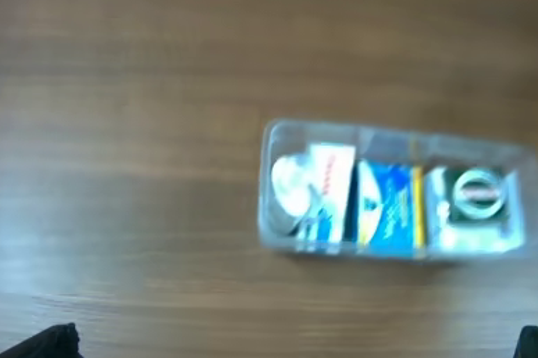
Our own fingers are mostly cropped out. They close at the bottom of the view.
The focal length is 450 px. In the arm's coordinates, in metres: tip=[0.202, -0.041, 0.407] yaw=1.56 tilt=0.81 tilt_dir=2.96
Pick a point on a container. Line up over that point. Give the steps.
Container: pixel (387, 146)
Where the gripper would land: (227, 344)
Error right in the image ~ 0.163 m
Error up in the image ~ 0.214 m
Image right, in the arm's axes = (cos(yaw), sin(yaw)) = (cos(1.56), sin(1.56)) = (0.011, 1.000)
Image up, in the arm's axes = (-sin(yaw), cos(yaw)) = (-1.000, 0.011)
Move = error right * image right + error up * image up = 0.163 * (0.011, 1.000) + 0.214 * (-1.000, 0.011) = (-0.212, 0.165) m
Target = tip + move = (0.202, -0.041) + (-0.212, 0.165) = (-0.010, 0.124) m
Length of the move = sqrt((-0.212)**2 + 0.165**2) = 0.269 m
Lined up already (within 0.02 m)? 0.269 >= 0.02, so no
